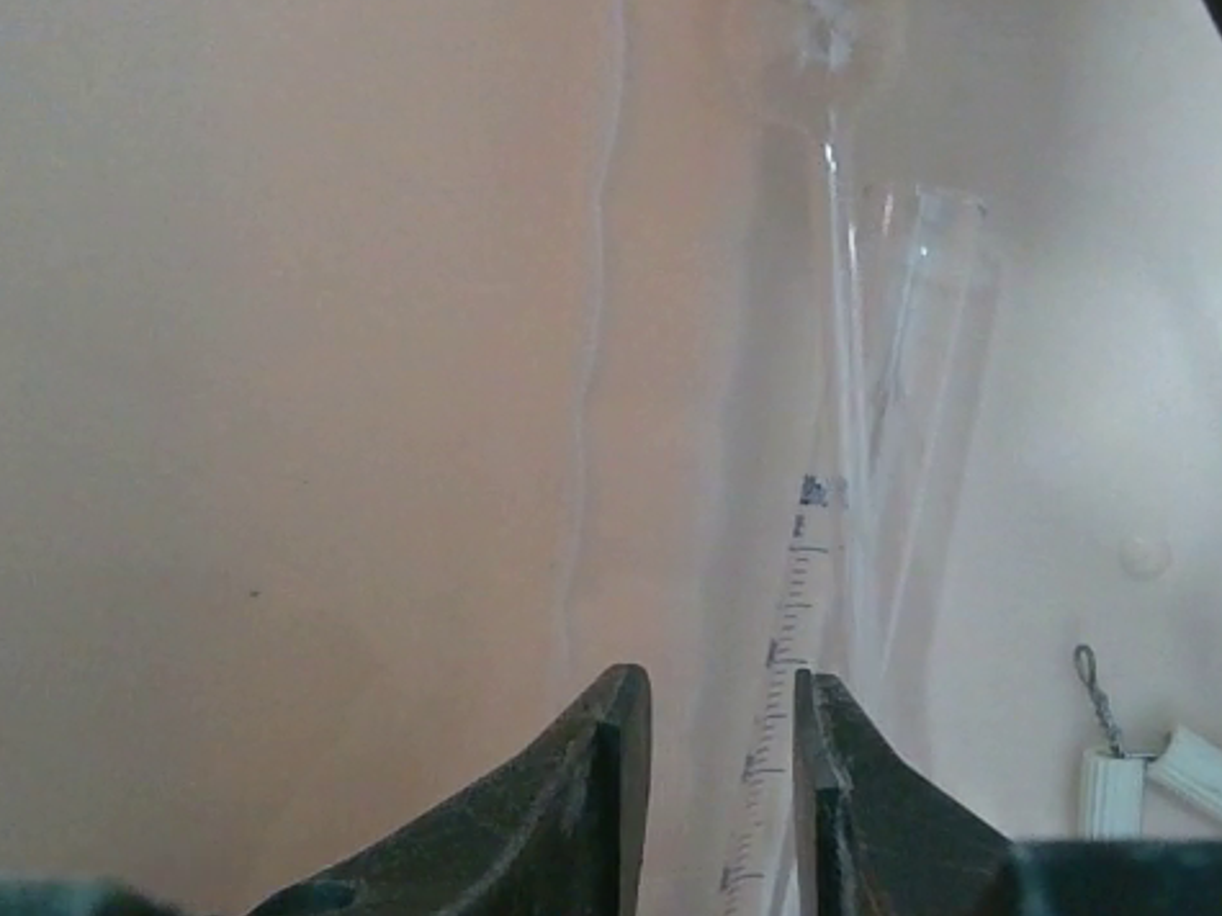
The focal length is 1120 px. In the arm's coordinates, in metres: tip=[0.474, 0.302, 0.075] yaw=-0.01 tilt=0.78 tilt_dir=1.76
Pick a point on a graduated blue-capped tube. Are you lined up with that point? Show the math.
Graduated blue-capped tube: at (791, 608)
Where the gripper would land if it went straight down: (794, 623)
Error right in the image ≈ -0.001 m
Error up in the image ≈ 0.003 m
Image right, in the arm's axes = (cos(yaw), sin(yaw)) = (cos(-0.01), sin(-0.01)) = (1.000, -0.010)
Image up, in the arm's axes = (-sin(yaw), cos(yaw)) = (0.010, 1.000)
Move = error right × image right + error up × image up = -0.001 × (1.000, -0.010) + 0.003 × (0.010, 1.000) = (-0.001, 0.003) m
New position = tip + move = (0.474, 0.302) + (-0.001, 0.003) = (0.473, 0.305) m
Distance to move = √((-0.001)² + 0.003²) = 0.003 m
Lined up (within 0.02 m)? 0.003 < 0.02, so yes
